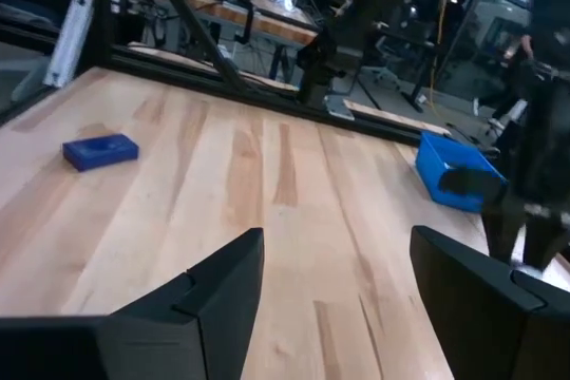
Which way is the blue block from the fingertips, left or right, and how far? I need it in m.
left 0.225
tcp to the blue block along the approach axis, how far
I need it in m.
0.241
